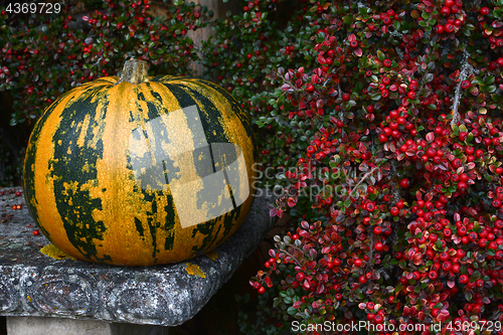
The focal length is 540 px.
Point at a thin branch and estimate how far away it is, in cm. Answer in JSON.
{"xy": [458, 88], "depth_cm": 54.1}
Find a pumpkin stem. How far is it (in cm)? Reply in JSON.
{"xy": [134, 71], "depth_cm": 58.0}
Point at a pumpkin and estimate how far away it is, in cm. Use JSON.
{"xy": [140, 168], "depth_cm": 52.1}
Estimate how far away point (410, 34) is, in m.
0.579
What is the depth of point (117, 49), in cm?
80.7
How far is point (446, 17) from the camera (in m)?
0.528
